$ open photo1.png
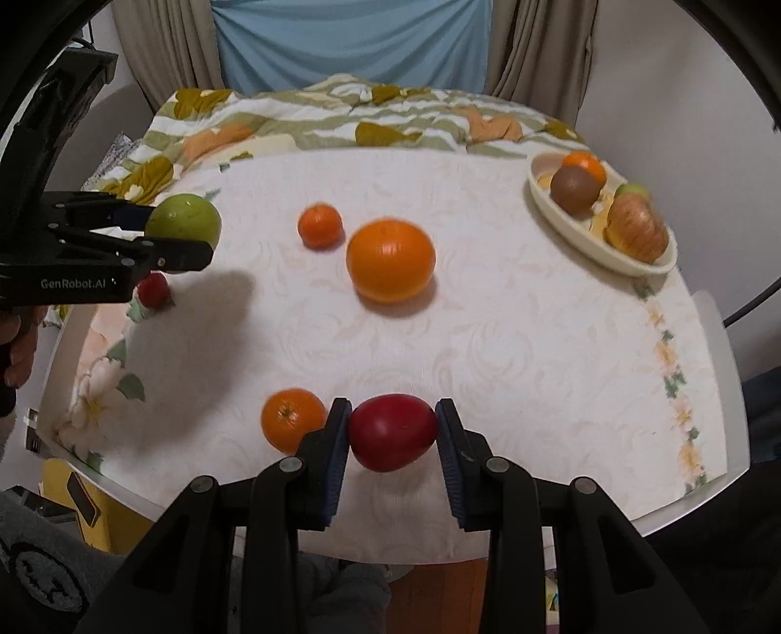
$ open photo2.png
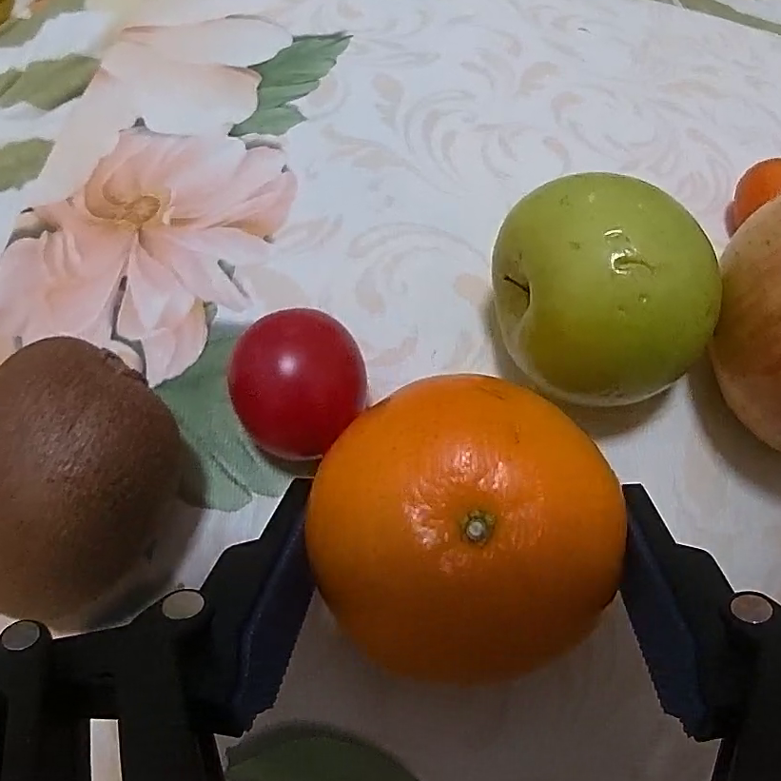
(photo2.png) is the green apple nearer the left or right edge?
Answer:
Right
